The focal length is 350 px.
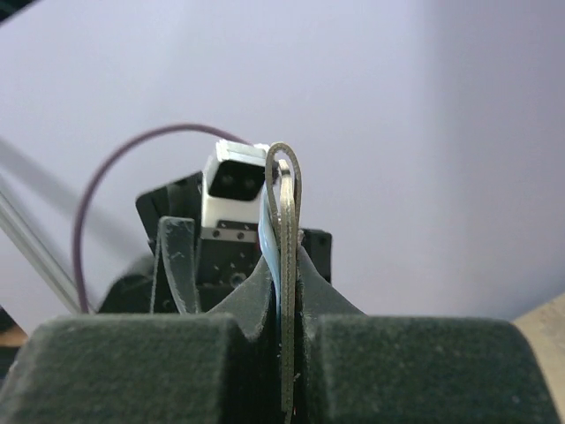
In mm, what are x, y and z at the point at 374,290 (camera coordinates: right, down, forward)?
(173, 147, 692)

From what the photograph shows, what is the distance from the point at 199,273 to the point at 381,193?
47.0cm

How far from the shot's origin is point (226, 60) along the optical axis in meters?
0.564

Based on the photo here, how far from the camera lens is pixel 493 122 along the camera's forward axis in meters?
0.633

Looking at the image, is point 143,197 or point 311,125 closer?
point 143,197

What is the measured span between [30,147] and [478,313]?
0.896 metres

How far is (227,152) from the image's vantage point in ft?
0.841

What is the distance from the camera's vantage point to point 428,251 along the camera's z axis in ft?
2.231

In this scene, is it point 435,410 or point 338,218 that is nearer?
point 435,410

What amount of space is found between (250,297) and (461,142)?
66.0 centimetres

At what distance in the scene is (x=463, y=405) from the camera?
30 mm

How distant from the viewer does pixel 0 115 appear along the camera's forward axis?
0.581m

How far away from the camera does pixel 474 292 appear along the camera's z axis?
690mm

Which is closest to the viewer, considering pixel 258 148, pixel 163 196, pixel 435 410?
pixel 435 410

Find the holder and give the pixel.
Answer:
(286,256)

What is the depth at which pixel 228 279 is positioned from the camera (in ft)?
0.899

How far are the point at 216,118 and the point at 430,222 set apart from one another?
1.451 ft

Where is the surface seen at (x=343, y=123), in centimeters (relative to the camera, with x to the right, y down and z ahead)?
(9.8, -16.5, 61.1)
